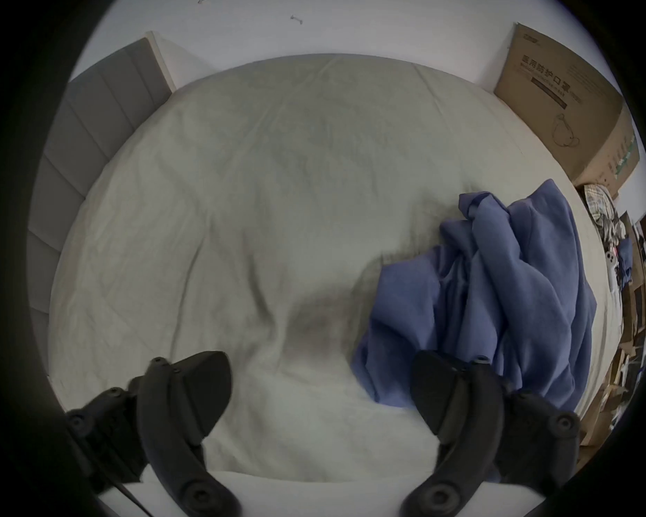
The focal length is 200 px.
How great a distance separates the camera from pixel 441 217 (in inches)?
5.77

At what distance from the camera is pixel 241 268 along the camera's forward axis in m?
0.127

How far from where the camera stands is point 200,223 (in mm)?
145

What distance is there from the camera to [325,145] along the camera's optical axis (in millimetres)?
187

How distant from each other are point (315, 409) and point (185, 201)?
0.204 meters

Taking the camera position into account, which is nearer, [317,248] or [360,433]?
[360,433]

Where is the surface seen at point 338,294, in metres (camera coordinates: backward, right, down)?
(-0.119, 0.009, 0.022)

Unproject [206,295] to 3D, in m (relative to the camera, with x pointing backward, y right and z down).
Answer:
(-0.118, -0.079, 0.025)

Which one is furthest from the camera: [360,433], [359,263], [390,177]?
[390,177]

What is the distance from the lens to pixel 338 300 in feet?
0.386

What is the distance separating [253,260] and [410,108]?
0.331m

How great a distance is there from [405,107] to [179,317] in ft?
1.297

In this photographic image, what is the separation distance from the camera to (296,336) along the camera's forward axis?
10.7 cm

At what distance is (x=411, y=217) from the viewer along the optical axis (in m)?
0.146

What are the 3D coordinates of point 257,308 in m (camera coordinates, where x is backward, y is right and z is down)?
(-0.115, -0.041, 0.031)

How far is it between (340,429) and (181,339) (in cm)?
11.5

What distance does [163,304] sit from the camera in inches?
4.49

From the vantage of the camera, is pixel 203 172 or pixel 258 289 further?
pixel 203 172

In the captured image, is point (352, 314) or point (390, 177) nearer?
point (352, 314)

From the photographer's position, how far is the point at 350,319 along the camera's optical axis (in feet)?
0.368

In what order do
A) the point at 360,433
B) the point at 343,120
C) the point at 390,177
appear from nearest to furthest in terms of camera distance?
1. the point at 360,433
2. the point at 390,177
3. the point at 343,120

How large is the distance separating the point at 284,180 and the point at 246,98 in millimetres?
277

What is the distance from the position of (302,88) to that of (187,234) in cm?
33.2
